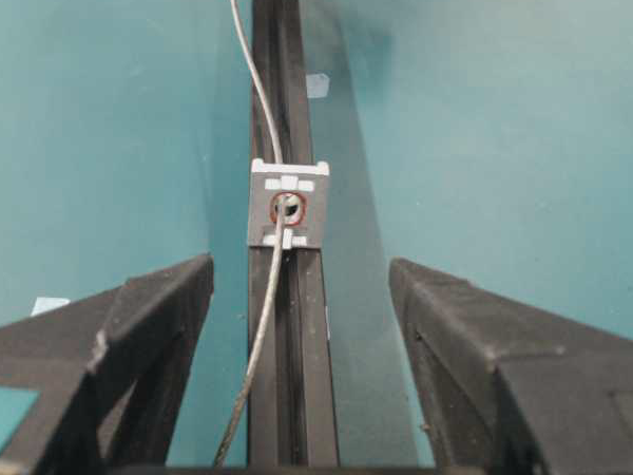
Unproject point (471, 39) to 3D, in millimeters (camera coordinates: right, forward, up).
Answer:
(77, 345, 99)

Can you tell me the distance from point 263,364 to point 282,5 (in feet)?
0.542

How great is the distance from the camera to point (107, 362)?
82 mm

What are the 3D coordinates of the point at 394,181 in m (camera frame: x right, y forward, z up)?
(0.030, 0.264, 0.022)

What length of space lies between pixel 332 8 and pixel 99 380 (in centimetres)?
30.6

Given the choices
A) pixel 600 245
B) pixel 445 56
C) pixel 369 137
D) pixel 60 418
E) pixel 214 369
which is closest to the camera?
pixel 60 418

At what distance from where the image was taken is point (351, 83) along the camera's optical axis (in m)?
0.307

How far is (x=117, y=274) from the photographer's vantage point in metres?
0.218

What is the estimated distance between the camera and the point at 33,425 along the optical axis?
67 millimetres

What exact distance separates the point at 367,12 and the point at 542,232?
0.162 m

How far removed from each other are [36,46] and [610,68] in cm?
27.0

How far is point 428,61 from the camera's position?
1.072 feet

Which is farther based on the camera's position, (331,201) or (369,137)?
(369,137)

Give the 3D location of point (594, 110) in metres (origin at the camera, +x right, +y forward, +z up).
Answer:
(0.126, 0.312, 0.058)

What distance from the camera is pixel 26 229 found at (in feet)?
0.744

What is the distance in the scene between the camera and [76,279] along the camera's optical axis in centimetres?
21.5

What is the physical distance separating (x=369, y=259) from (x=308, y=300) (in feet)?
0.218

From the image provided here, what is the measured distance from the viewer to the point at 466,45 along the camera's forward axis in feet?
1.117

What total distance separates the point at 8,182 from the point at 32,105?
0.149ft

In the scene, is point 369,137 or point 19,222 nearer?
point 19,222

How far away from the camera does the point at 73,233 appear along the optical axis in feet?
0.747

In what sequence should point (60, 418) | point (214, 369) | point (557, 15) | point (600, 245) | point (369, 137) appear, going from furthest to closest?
point (557, 15)
point (369, 137)
point (600, 245)
point (214, 369)
point (60, 418)
